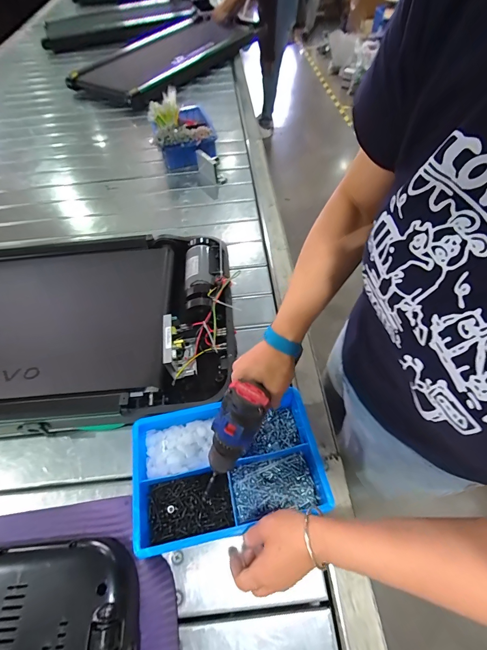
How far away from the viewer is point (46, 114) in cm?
142.3

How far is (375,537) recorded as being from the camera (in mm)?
313

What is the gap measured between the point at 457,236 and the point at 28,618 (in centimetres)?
61.8

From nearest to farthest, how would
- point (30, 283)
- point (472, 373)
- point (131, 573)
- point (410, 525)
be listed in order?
point (472, 373), point (410, 525), point (131, 573), point (30, 283)

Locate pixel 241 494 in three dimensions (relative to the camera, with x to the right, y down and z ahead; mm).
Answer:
(-4, 286, 523)

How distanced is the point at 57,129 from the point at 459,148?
66.15 inches

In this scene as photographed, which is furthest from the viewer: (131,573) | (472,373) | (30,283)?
(30,283)

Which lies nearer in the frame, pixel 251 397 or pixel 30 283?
pixel 251 397

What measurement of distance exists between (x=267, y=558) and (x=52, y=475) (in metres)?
0.438

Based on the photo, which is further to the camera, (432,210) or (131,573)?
(131,573)

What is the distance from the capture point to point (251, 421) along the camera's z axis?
37.5cm

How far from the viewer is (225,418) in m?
0.387

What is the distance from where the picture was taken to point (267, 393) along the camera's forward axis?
0.409m

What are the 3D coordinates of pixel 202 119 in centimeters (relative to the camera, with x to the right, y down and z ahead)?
(-16.5, -82.3, 123.8)

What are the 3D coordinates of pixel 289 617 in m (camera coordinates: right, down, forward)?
(0.068, 0.427, 0.452)

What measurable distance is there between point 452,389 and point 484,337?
42 millimetres

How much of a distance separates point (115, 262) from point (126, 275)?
1.69 inches

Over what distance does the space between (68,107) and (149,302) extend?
128.8 cm

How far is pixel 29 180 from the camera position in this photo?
1.152 meters

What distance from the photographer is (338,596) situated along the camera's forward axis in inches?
18.11

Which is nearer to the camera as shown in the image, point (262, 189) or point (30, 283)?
point (30, 283)

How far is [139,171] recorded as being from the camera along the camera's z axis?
3.676ft

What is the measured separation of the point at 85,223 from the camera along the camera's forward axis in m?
0.995
